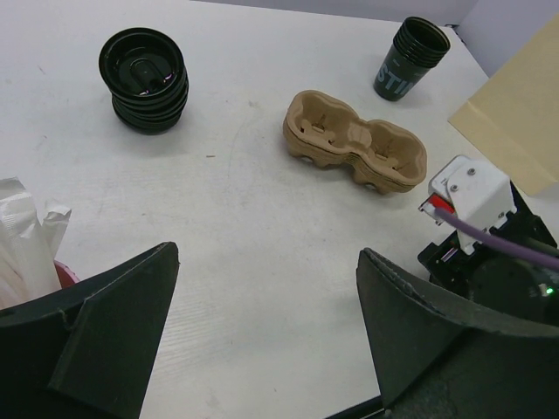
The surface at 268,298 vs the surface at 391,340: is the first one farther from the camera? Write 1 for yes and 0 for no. 1
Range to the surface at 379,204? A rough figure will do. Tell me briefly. Depth: 52 centimeters.
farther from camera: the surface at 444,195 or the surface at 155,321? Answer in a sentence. I think the surface at 444,195.
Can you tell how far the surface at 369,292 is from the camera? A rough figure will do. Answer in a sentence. The depth is 13 centimeters.
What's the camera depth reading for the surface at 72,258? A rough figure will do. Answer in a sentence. The depth is 36 centimeters.
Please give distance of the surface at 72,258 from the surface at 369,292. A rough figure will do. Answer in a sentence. The distance is about 35 centimeters.
